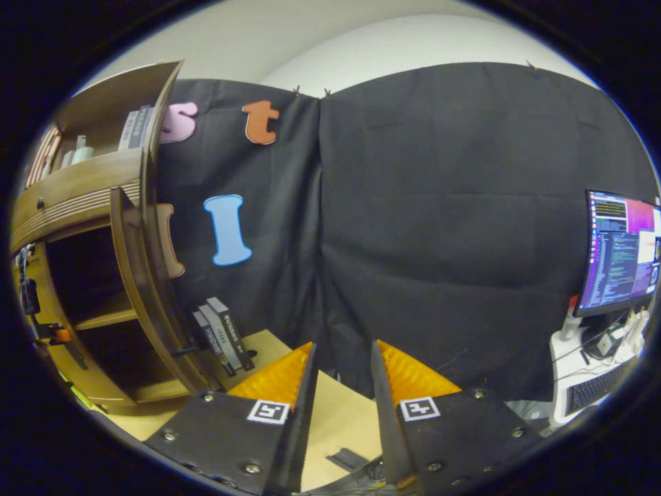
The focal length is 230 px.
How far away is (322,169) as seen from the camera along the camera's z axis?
39.34 inches

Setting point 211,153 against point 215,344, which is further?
point 211,153

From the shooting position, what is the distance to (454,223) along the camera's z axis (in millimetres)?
607

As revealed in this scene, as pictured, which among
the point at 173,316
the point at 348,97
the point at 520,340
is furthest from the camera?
the point at 348,97

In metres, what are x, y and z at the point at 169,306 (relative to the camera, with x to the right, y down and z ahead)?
(-0.347, 0.137, 0.366)

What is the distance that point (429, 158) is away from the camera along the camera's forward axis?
0.63 meters

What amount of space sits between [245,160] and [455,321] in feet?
3.44

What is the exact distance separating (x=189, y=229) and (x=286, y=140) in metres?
0.63

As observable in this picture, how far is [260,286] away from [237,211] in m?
0.35

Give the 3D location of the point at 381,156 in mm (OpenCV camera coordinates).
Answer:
(193, -400, 768)

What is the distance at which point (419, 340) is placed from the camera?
0.71 m

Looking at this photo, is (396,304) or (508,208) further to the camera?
(396,304)

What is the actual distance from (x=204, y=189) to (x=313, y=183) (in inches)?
19.76

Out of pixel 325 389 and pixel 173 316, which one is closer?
pixel 173 316

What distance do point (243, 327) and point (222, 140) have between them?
86.6 centimetres

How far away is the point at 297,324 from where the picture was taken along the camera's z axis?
94.5 centimetres

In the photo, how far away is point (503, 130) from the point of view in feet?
1.41

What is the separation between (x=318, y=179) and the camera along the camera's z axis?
1010mm

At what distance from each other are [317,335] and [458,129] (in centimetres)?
115.0

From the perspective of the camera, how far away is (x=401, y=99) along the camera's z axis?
663 mm

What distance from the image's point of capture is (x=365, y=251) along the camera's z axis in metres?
0.86

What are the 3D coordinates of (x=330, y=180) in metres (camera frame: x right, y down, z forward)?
(-0.004, -0.352, 0.969)

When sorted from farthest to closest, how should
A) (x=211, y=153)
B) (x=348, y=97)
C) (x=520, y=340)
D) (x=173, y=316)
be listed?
1. (x=348, y=97)
2. (x=211, y=153)
3. (x=520, y=340)
4. (x=173, y=316)
